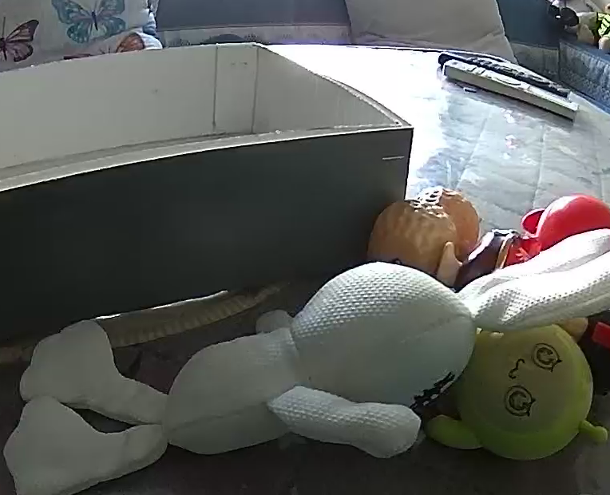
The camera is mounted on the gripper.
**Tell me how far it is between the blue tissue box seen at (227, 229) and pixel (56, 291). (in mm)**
no blue tissue box in view

**depth from camera for the lime-green round toy
(in mm)**
176 millimetres

**Find a white plush rabbit. Give the pixel, then the depth in mm.**
(335, 358), 172 millimetres

**What's the depth to pixel (54, 473) (mm)?**
162 millimetres

